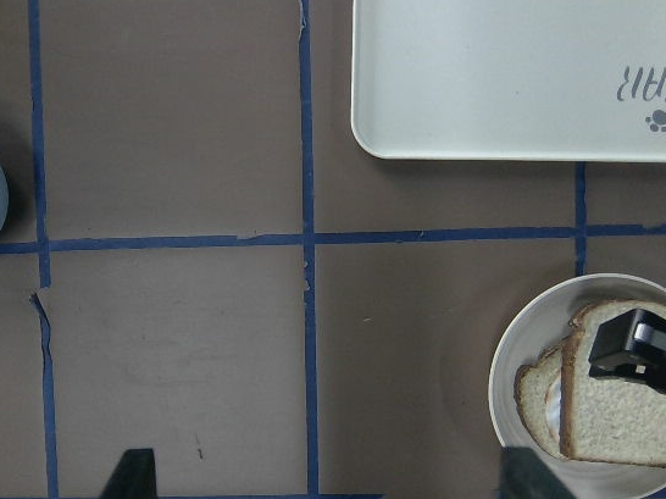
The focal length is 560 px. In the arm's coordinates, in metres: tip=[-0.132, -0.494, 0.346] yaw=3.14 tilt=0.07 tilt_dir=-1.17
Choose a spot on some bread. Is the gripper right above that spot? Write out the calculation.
Bread: pixel (612, 419)
Spot straight below the gripper: (304, 308)
Error right in the image ~ 0.250 m
Error up in the image ~ -0.087 m
Image right, in the arm's axes = (cos(yaw), sin(yaw)) = (cos(3.14), sin(3.14)) = (-1.000, 0.002)
Image up, in the arm's axes = (-sin(yaw), cos(yaw)) = (-0.002, -1.000)
Move = error right * image right + error up * image up = 0.250 * (-1.000, 0.002) + (-0.087) * (-0.002, -1.000) = (-0.250, 0.087) m
Goal = tip + move = (-0.132, -0.494) + (-0.250, 0.087) = (-0.382, -0.407) m
Length of the move = sqrt((-0.250)**2 + 0.087**2) = 0.265 m
Lined up (within 0.02 m)? 0.265 >= 0.02, so no
